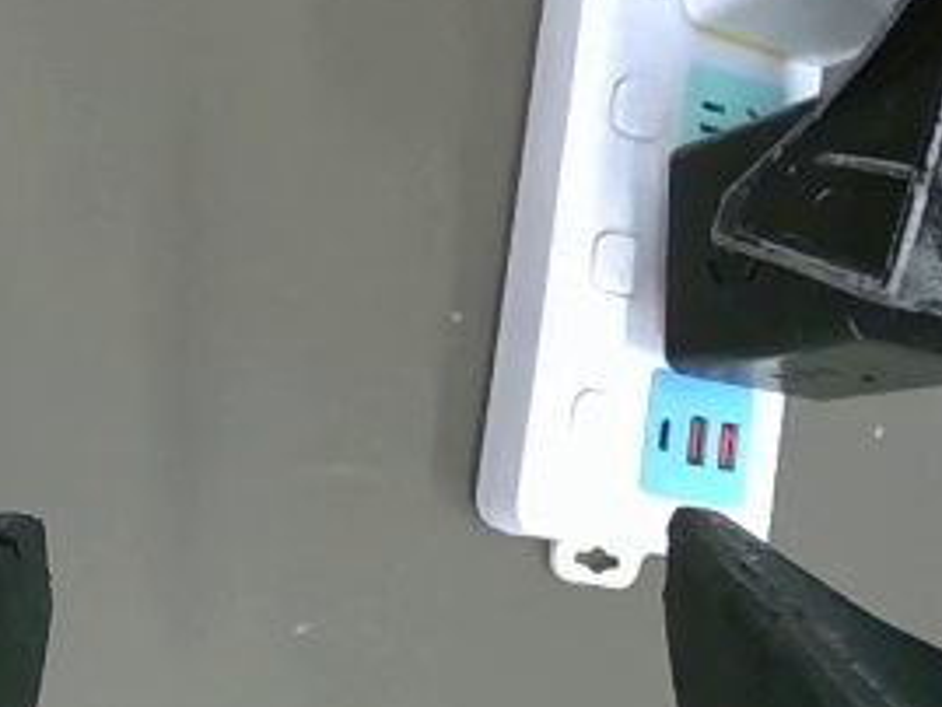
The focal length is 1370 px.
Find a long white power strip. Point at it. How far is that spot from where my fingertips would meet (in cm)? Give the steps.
Where the fingertips would meet: at (352, 546), depth: about 14.9 cm
Long white power strip: at (625, 54), depth: about 36.2 cm
Ahead = object depth - fingertip depth = 36.2 - 14.9 = 21.3 cm
Right of the fingertips: about 7.4 cm
Down from the fingertips: about -10.3 cm
Straight-line distance = sqrt(ahead^2 + right^2 + down^2) = sqrt(21.3^2 + 7.4^2 + (-10.3)^2) = 24.8 cm
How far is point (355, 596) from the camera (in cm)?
36.1
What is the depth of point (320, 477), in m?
0.36
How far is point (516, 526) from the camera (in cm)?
35.4
